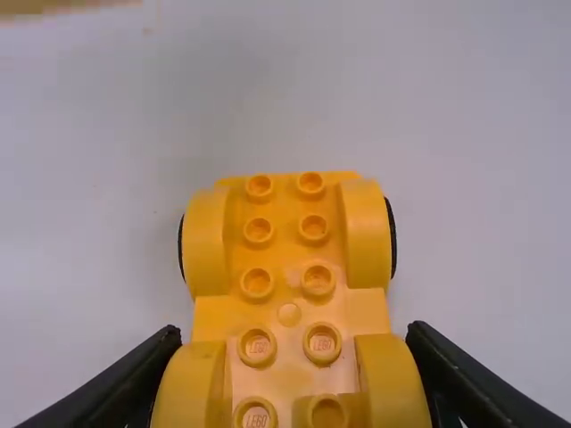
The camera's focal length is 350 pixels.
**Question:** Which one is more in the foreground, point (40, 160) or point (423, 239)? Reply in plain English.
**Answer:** Pretty sure it's point (423, 239).

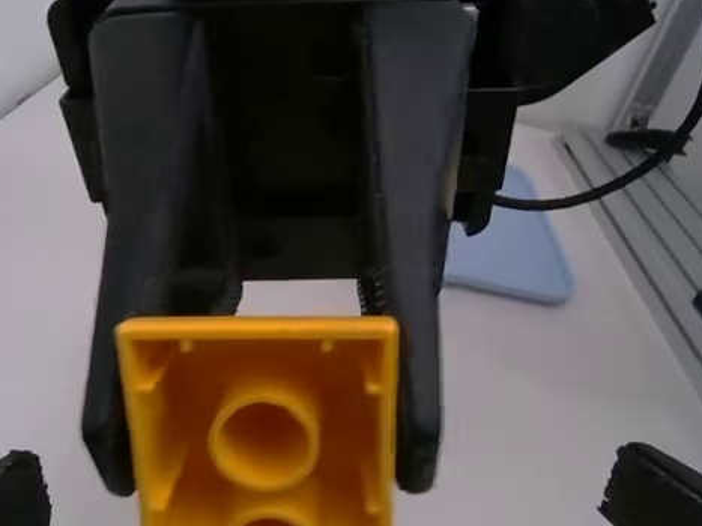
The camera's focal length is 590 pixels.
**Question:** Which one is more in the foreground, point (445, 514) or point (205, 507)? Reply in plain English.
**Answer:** Pretty sure it's point (205, 507).

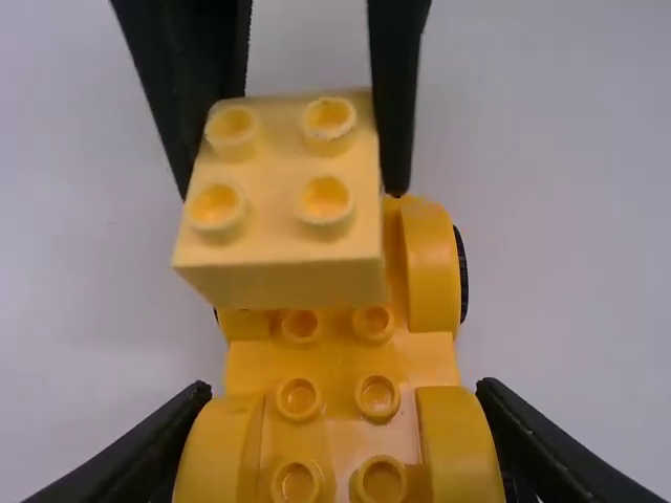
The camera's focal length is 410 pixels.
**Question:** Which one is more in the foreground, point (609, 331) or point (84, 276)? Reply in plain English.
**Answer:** Pretty sure it's point (609, 331).

